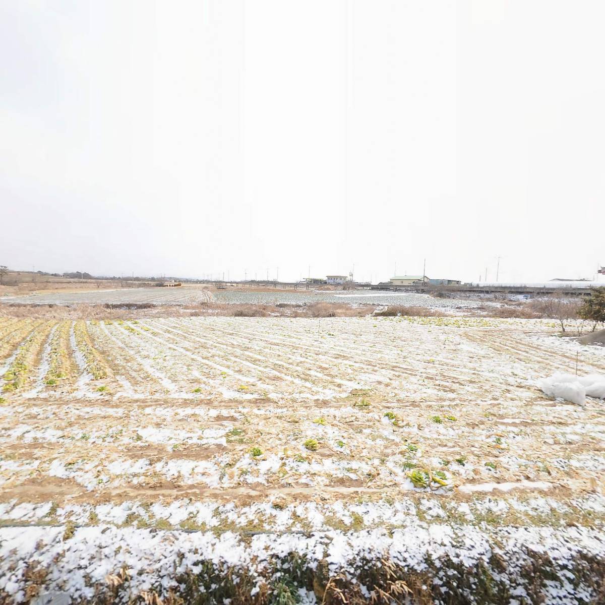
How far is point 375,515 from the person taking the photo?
3.07 m

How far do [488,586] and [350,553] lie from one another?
1.32 meters

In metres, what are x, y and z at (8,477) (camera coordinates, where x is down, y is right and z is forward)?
(2.36, -3.98, 3.58)

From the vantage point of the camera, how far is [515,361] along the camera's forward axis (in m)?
9.76

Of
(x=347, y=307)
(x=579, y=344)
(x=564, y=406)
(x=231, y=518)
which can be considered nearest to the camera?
(x=231, y=518)

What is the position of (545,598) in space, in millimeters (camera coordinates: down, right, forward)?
(2767, 2268, 2471)

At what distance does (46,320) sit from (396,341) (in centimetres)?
2402

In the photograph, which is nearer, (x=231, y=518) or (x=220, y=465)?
(x=231, y=518)

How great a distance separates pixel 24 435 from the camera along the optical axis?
4590 mm

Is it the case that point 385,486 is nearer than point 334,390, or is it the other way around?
point 385,486

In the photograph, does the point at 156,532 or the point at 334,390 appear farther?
the point at 334,390

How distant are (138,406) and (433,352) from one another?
33.8ft

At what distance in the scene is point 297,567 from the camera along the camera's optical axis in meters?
2.56

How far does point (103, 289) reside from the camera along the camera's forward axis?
62375mm

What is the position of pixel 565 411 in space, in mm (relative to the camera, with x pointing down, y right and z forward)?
(2389, 5754, 5789)

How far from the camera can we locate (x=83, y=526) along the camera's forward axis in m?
2.86

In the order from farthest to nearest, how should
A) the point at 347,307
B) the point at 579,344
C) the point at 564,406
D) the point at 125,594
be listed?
the point at 347,307, the point at 579,344, the point at 564,406, the point at 125,594

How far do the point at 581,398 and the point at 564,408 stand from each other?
0.68m

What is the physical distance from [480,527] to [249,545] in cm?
253

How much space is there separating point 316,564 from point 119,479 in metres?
2.82

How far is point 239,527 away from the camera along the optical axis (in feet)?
9.55

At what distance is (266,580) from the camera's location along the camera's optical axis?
251 cm

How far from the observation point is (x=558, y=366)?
9.17 metres
